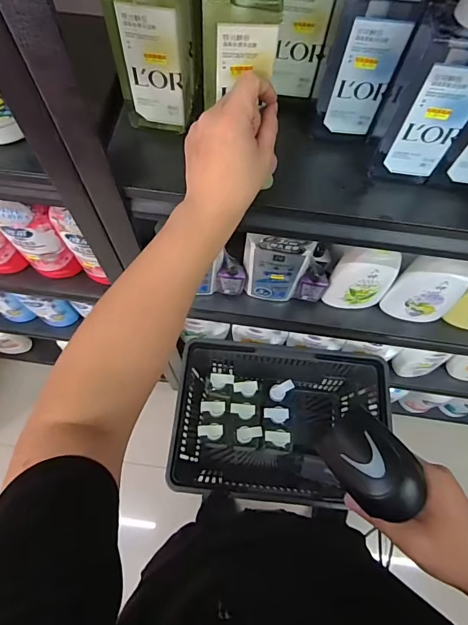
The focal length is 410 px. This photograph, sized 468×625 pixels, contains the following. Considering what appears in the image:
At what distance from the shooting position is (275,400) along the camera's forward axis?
97.5 centimetres

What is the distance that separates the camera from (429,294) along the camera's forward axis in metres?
0.667

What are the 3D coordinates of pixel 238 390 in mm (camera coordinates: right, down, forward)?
(10, 183, 984)

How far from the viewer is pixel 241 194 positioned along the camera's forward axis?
37.6cm

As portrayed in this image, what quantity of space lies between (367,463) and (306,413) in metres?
0.796

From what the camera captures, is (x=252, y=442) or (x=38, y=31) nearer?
(x=38, y=31)

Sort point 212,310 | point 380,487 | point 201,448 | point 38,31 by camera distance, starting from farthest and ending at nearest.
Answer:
point 201,448 > point 212,310 > point 380,487 > point 38,31

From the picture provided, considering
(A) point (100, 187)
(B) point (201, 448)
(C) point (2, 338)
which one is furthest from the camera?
(C) point (2, 338)

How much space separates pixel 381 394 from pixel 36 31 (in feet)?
2.974

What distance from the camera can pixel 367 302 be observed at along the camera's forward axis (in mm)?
733

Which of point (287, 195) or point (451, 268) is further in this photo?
point (451, 268)

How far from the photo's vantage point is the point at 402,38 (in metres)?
0.349

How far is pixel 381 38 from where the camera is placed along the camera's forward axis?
349 millimetres

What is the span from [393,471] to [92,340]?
0.961ft

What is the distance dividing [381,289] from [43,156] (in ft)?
1.812

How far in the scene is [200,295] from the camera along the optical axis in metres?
0.765

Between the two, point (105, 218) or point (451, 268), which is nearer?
point (105, 218)

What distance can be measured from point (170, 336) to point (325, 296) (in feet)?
1.394

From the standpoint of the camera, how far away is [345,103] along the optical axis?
0.420 meters

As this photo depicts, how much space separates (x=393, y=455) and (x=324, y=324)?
43.0 cm

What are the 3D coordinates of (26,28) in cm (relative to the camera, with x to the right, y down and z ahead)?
(-14.5, -19.8, 26.5)

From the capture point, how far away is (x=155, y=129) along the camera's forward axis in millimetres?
478

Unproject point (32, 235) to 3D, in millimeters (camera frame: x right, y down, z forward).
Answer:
(-321, -123, 635)
